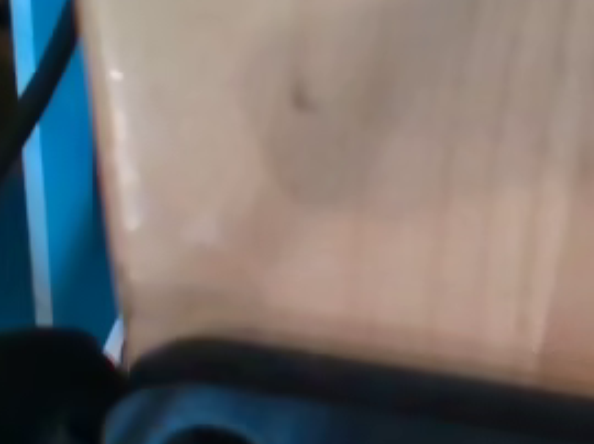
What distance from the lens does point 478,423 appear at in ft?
0.443

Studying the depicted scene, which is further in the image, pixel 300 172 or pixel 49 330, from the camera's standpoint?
pixel 49 330

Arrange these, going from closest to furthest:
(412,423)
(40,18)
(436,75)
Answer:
(436,75), (412,423), (40,18)

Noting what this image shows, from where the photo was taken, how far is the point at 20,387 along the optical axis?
0.154m

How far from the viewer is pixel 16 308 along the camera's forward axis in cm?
110.1

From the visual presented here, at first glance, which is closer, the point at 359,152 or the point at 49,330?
the point at 359,152

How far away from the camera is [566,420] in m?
0.135

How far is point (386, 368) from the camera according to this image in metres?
0.139

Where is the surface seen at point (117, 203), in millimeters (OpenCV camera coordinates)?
(-17, -2, 131)

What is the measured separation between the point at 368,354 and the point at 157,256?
0.078 feet

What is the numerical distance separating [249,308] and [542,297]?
3.0 cm

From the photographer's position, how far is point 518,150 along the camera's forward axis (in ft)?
0.384

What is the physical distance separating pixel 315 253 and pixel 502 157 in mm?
22

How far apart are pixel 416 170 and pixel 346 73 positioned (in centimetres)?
1.1

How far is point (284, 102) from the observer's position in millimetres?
119

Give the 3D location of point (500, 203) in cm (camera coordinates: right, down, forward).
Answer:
(1.8, -0.2, 12.1)

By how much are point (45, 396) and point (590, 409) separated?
2.43 inches

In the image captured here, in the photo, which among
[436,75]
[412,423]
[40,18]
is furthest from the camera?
[40,18]

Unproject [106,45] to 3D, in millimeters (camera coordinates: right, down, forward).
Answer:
(-16, -15, 120)

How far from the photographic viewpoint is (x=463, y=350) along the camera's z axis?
135mm

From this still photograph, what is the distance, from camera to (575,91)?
11.2 centimetres
